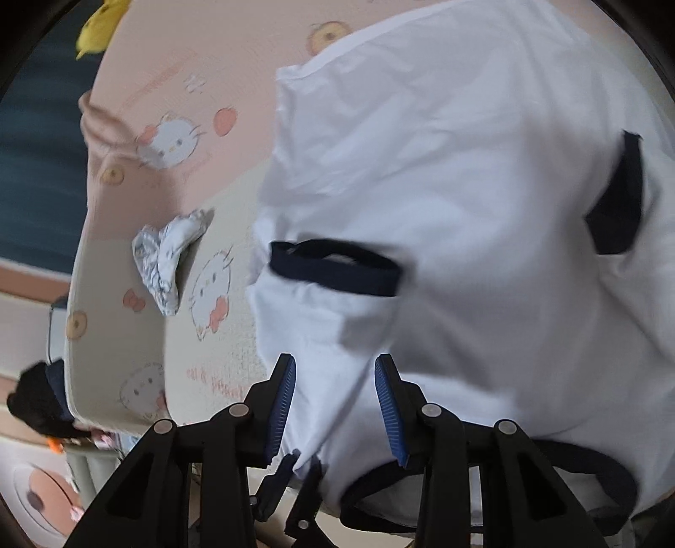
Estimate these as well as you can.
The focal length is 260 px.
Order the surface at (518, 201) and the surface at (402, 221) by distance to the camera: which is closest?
The surface at (518, 201)
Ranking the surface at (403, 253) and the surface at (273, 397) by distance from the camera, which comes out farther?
The surface at (403, 253)
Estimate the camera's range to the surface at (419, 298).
132 millimeters
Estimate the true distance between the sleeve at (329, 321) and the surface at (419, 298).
49 millimeters
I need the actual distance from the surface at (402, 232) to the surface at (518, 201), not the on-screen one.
68 millimeters
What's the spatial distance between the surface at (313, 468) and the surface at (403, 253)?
152 millimeters
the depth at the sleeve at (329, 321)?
138 millimeters
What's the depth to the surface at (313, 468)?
151 millimeters
